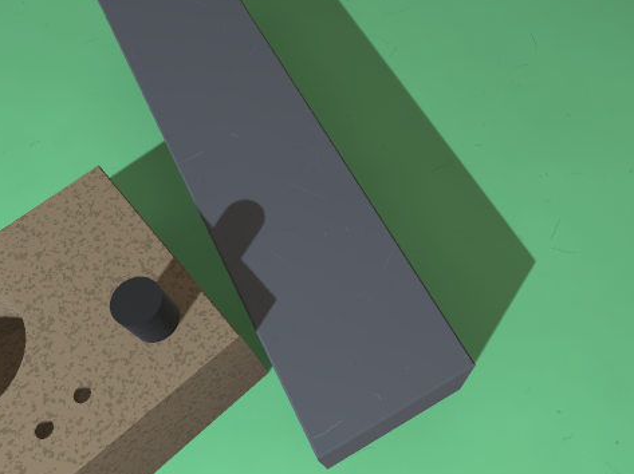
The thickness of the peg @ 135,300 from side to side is 15 millimeters.
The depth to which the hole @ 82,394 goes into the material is 4 millimeters.
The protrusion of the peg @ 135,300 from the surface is 18 millimeters.
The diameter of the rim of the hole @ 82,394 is 5 millimeters.
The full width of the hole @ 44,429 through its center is 5 millimeters.
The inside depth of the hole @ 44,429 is 6 millimeters.
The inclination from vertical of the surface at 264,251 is 90°.
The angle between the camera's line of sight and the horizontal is 65°.
